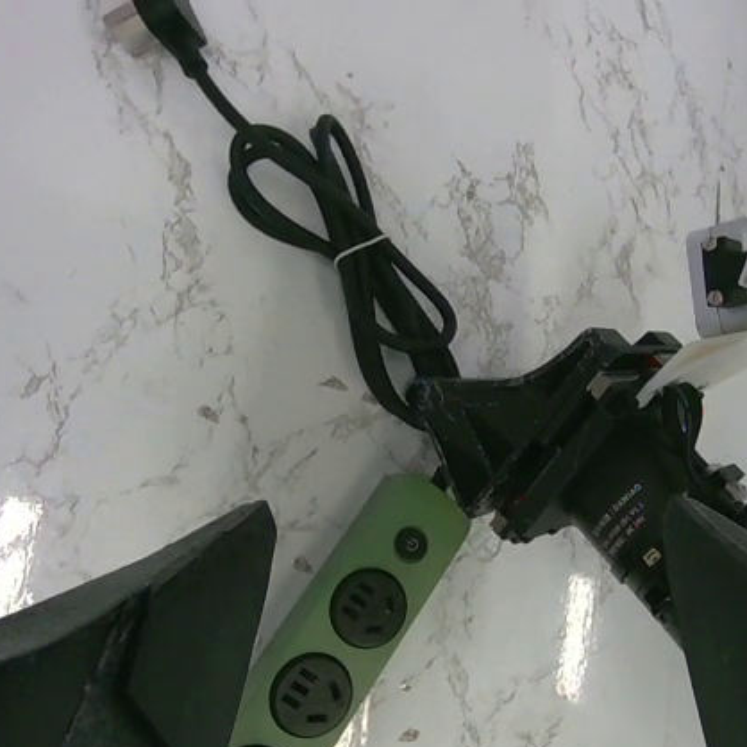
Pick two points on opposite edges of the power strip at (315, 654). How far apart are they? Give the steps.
Real span ≈ 4.9 cm
Edges: (278, 630), (368, 688)
Span in the image = sqrt((368 - 278)^2 + (688 - 630)^2) = 107 px
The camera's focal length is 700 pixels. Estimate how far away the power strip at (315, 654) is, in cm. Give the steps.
Distance = focal length * real span / span in the image = 700 * 4.9 / 107 = 32.1 cm
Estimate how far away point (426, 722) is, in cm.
36.1
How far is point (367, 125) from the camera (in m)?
0.38
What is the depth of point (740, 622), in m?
0.11
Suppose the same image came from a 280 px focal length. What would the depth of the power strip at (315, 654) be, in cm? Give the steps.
Distance = focal length * real span / span in the image = 280 * 4.9 / 107 = 12.8 cm
